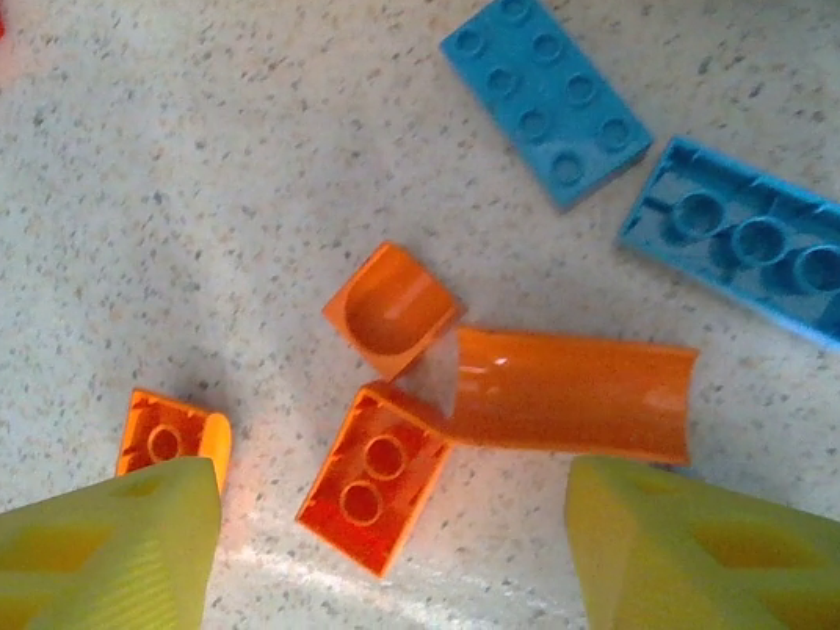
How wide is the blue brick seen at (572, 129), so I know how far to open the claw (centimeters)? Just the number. 3.2
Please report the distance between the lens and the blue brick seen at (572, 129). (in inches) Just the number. 6.9
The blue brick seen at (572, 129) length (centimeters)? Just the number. 6.4
